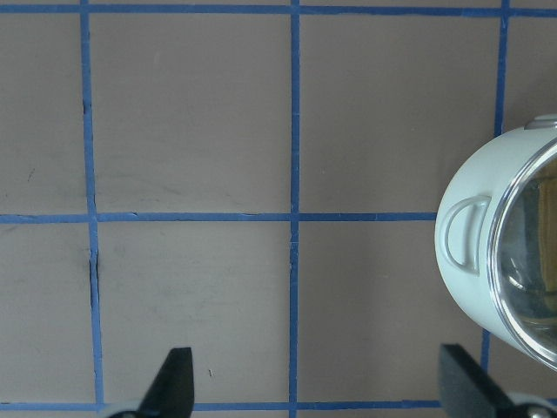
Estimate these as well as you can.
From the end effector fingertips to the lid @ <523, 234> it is 39.5 centimeters.
